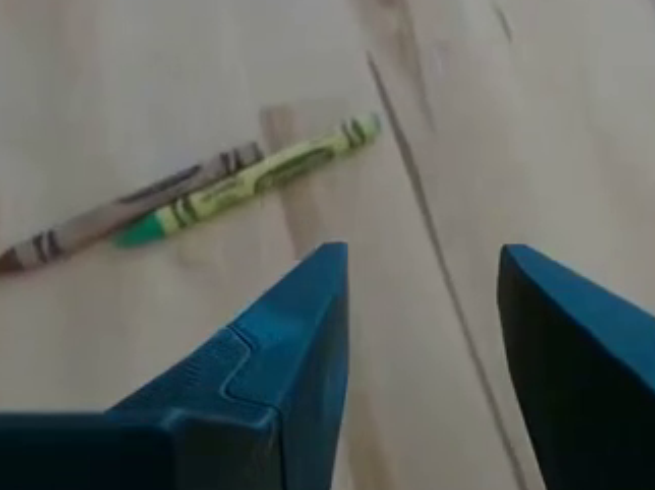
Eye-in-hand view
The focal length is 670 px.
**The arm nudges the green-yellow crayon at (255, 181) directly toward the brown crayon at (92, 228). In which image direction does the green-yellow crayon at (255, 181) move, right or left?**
left

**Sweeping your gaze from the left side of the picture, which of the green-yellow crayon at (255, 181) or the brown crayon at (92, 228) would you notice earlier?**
the brown crayon

